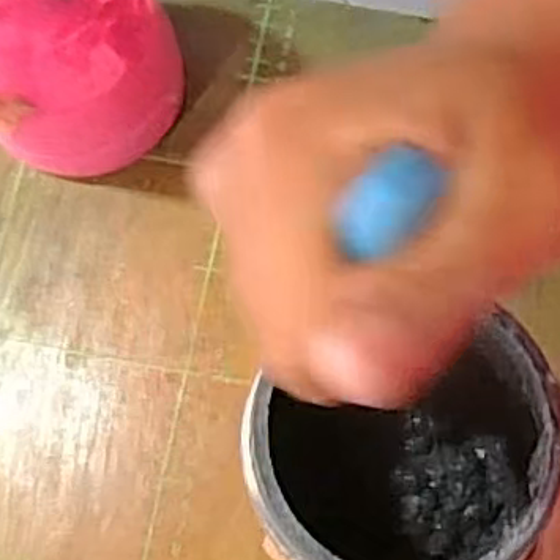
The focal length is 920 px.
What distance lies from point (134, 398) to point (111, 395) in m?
0.011

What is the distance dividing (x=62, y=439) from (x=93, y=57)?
172 mm

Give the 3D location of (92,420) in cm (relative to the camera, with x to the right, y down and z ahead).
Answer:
(-8.6, 6.6, 43.7)

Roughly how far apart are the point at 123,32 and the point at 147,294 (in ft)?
0.411

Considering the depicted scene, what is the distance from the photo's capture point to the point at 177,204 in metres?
0.457

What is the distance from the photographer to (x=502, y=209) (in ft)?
0.518

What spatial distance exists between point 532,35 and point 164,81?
0.260 metres

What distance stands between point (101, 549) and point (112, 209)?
6.35 inches

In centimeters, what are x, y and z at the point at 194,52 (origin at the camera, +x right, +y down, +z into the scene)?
(-4.0, -10.9, 46.2)

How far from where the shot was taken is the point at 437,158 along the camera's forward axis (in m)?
0.161

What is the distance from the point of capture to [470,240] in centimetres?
15.6

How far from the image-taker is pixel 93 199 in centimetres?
46.4

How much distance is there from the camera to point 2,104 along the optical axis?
1.298ft

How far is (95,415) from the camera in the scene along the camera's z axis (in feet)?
1.436

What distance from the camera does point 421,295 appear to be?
0.495ft

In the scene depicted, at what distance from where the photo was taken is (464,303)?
0.152m

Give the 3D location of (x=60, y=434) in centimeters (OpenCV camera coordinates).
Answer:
(-10.0, 7.2, 43.5)
